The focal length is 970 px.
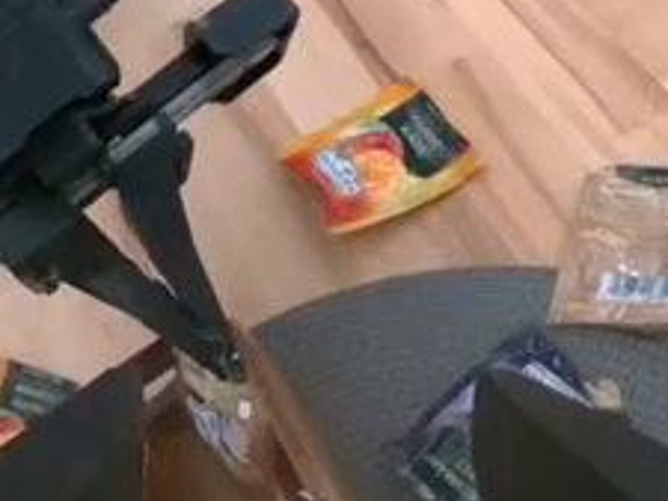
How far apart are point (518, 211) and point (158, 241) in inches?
6.56

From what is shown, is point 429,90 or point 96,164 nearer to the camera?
point 96,164

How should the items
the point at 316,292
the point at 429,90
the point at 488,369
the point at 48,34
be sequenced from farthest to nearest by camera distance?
the point at 429,90, the point at 316,292, the point at 488,369, the point at 48,34

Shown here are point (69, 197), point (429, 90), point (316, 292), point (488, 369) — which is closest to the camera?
point (69, 197)

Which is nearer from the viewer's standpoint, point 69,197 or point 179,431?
point 69,197

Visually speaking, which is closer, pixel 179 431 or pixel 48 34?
pixel 48 34

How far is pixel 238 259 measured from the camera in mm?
438

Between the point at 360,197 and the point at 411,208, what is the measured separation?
0.023 metres

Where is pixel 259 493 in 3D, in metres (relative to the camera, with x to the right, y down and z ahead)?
(-0.029, 0.093, 0.366)

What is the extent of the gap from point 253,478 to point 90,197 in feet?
0.413

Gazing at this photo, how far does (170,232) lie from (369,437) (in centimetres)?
12.4

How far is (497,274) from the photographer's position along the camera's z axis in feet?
1.296

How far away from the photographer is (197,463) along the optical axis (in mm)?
384

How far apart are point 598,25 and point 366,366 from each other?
7.35 inches

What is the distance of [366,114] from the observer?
0.452 meters

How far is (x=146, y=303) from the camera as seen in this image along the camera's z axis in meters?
0.307

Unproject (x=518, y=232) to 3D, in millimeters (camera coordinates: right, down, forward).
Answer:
(74, -7, 404)

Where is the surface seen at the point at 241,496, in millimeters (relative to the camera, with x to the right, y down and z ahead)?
(-37, 95, 371)

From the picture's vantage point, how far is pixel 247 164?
46.1 cm

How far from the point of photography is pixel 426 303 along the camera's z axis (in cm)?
39.8

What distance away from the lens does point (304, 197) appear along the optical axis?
44.4 centimetres

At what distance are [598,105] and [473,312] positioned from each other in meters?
0.108

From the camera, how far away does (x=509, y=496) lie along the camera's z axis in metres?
0.098
